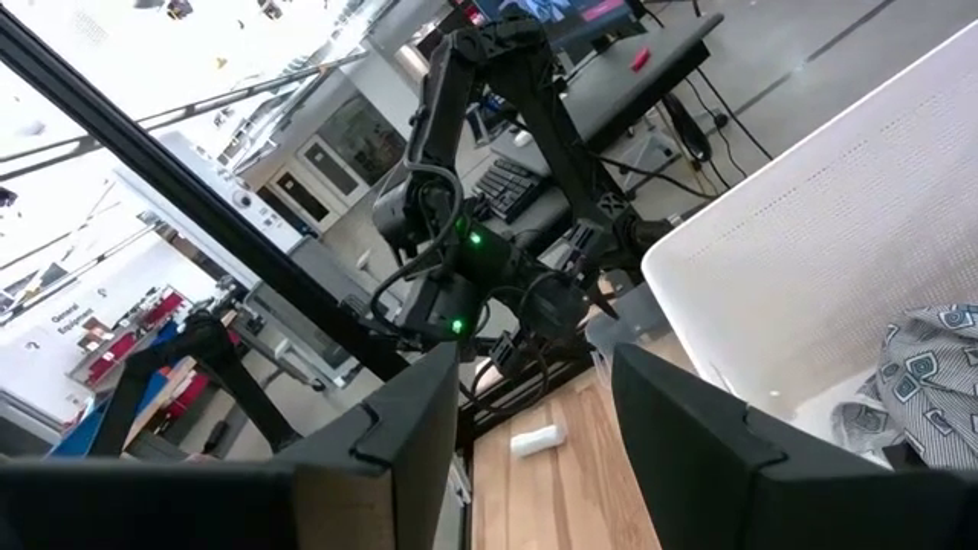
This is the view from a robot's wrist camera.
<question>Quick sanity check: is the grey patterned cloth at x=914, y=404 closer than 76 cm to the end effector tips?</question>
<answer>yes</answer>
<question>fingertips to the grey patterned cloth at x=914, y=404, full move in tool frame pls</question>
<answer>26.9 cm to the right, 13.7 cm down and 17.9 cm forward</answer>
